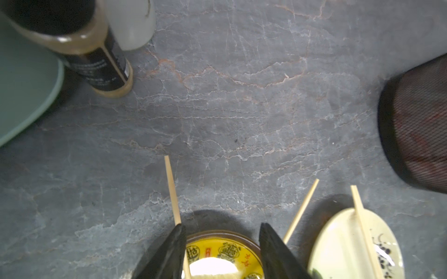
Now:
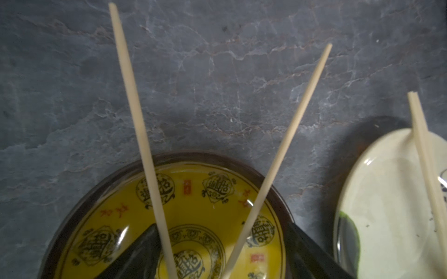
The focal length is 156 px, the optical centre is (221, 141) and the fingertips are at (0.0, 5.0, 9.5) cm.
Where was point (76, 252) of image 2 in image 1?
out of view
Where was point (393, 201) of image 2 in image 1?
[348, 258]
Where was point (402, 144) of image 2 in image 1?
[350, 216]
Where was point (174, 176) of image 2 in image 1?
[200, 246]
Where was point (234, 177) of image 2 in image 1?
[239, 246]
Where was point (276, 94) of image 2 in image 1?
[268, 182]
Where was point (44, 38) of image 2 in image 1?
[124, 152]
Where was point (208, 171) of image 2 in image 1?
[222, 242]
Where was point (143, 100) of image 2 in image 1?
[182, 190]
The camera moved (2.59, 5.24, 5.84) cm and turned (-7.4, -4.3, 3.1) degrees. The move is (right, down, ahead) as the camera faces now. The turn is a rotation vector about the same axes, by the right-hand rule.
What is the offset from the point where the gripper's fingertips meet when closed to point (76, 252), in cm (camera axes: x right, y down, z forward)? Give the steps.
Same point in image 1: out of view, so can't triangulate
Depth ≈ 8.4 cm
Right of the camera ≈ -7.9 cm
Down from the camera ≈ 5.6 cm
From the fingertips = (right, down, depth) − fingertips = (-7.9, 5.6, 8.4) − (0.0, 5.0, 9.5) = (-7.9, 0.6, -1.1) cm
Between the fingers? no
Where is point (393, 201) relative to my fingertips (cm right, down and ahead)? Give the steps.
Same point in image 1: (348, 258)
Lens distortion: small
With the camera's turn undone = (348, 258) rotated by (7.4, 4.3, -3.1) degrees = (363, 228)
Shift in x = 363 − 393 = -30 px
Pixels from centre = 363 − 221 = 142 px
Depth = (focal length × move right − pixels from centre × move ahead) ÷ shift = (156 × 2.59 − 142 × 5.84) ÷ (-30) = (404.04 − 829.28) ÷ (-30) = -425.24 ÷ (-30) = 14.2 cm
Right of the camera ≈ 15.6 cm
Down from the camera ≈ 5.2 cm
From the fingertips = (right, down, depth) − fingertips = (15.6, 5.2, 14.2) − (0.0, 5.0, 9.5) = (15.6, 0.2, 4.7) cm
Between the fingers? no
